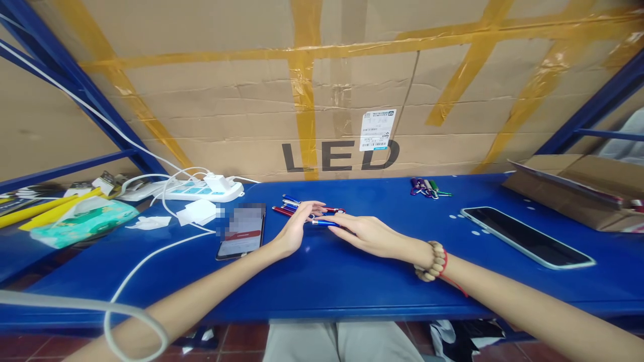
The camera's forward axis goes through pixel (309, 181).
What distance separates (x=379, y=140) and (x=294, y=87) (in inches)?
10.52

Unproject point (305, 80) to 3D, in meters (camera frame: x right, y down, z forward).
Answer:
(-0.008, -0.280, 0.332)

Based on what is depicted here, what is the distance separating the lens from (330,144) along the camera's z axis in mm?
441

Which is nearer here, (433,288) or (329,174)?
(433,288)

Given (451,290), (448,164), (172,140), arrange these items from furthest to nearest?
(448,164) → (172,140) → (451,290)

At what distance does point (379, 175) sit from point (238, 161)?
440 mm

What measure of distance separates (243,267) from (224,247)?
0.093 metres

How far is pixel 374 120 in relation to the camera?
389mm

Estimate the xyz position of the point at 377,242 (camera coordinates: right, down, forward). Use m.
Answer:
(0.099, 0.117, 0.229)

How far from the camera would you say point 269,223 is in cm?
35.0

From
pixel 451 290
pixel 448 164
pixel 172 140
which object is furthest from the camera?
pixel 448 164

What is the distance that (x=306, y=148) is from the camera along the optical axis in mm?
447

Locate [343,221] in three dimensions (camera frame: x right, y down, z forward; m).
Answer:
(0.056, 0.085, 0.254)

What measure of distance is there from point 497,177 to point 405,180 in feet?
0.949

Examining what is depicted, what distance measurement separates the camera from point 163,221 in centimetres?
34.7

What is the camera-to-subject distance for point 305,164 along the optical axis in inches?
19.17

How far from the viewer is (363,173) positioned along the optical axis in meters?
0.505

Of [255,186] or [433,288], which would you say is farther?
[255,186]

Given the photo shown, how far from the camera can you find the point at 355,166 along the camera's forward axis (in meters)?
0.486

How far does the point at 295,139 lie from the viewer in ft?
1.404

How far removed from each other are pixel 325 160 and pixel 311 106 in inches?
7.38

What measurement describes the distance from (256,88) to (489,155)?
675 mm
